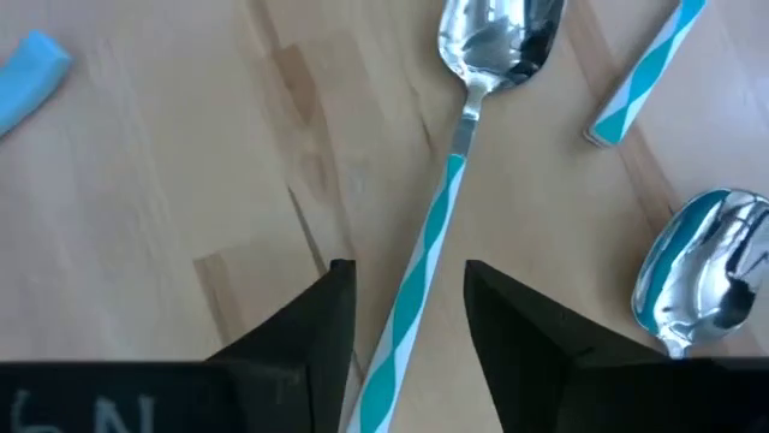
<question>If the gripper moved sideways into the blue-and-white striped handle located at column 607, row 131, which side of the gripper, left or right, would trail behind the contact, as the camera sees it?
(A) right (B) left</question>
<answer>B</answer>
<question>Should someone push the spoon located at column 705, row 265 leftward, as the camera sees it, to bring it within the gripper's reach?
(A) yes (B) no</question>
<answer>A</answer>
<question>For someone facing the lens head-on, which arm, left or right, would have to reach across their body to touch the blue-and-white striped handle located at column 607, row 131?
(A) right (B) left</question>
<answer>A</answer>
